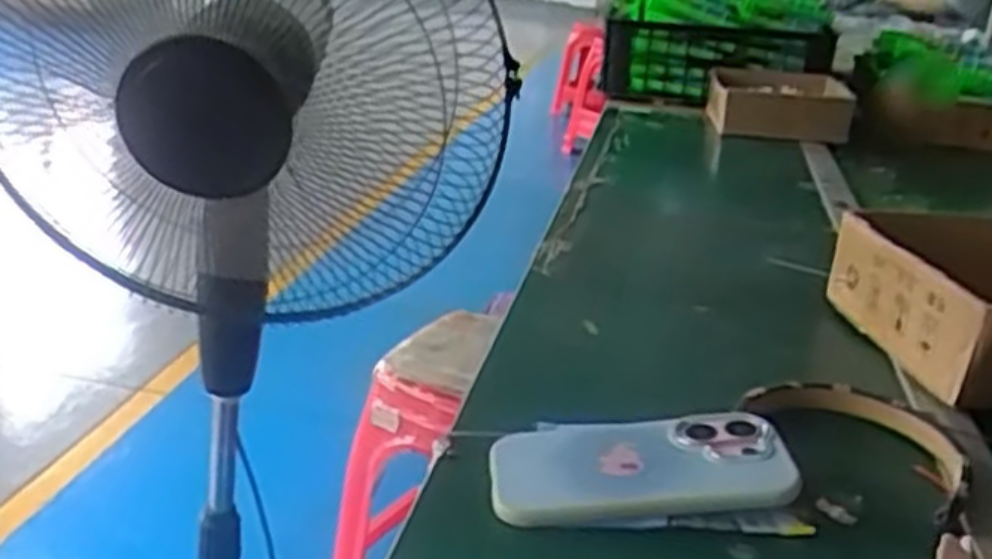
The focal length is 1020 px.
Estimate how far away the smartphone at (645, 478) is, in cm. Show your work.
Edge pixels: (490, 480), (794, 460)
True size across the line of sight ~ 17.5 cm
Size in the image = sqrt((794 - 490)**2 + (480 - 460)**2) = 305 px
Distance = focal length * true size / size in the image = 1020 * 17.5 / 305 = 58.5 cm
